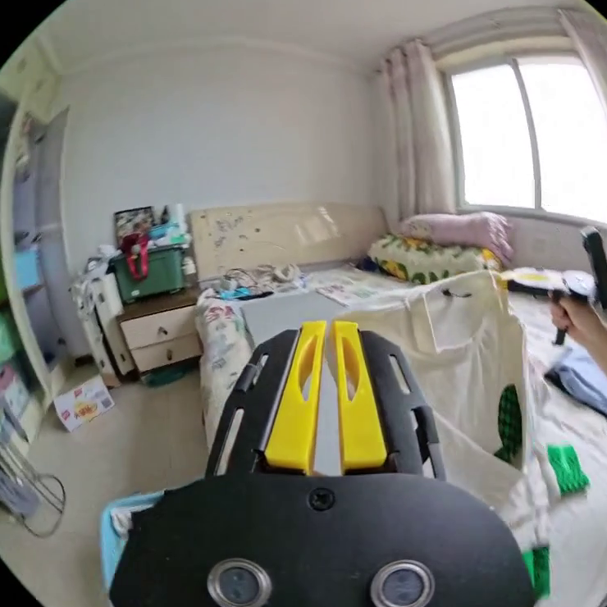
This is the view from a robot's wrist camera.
> Out of the spot at pixel (251, 221) and the spot at pixel (337, 248), which is closer in?
spot at pixel (251, 221)
> Which one's further back, the spot at pixel (193, 400) or the spot at pixel (321, 157)?
spot at pixel (321, 157)
> Estimate the distance that separates the spot at pixel (321, 157) and the spot at pixel (337, 248). Use feet. No need to be exact.
4
> the spot at pixel (168, 162) further than 12 feet from cam
No
> Is the camera more than 14 feet away from the spot at pixel (273, 141)?
No
